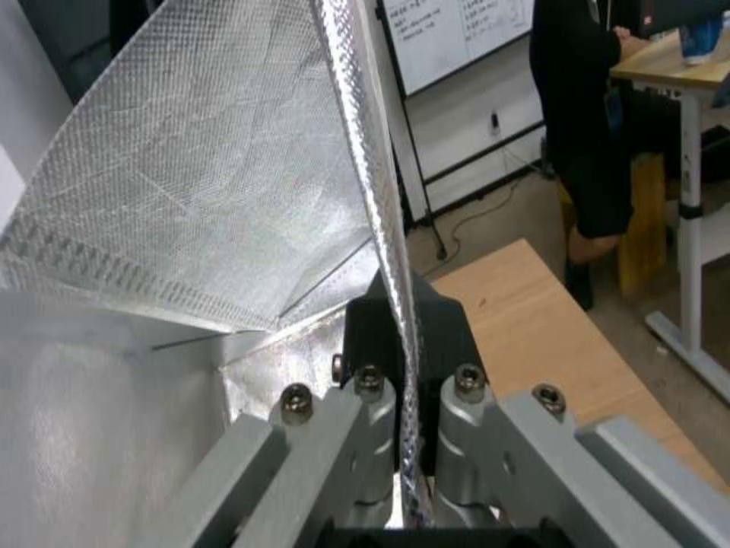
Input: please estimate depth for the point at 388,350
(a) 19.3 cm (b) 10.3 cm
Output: b
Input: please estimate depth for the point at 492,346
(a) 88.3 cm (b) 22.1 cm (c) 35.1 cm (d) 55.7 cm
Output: d
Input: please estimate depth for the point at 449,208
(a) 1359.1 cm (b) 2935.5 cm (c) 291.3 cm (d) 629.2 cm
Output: c
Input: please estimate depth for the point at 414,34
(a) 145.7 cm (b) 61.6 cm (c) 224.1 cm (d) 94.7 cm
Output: c
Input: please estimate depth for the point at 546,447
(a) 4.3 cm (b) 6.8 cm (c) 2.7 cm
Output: b
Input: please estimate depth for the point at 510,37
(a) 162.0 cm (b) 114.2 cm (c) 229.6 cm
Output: c
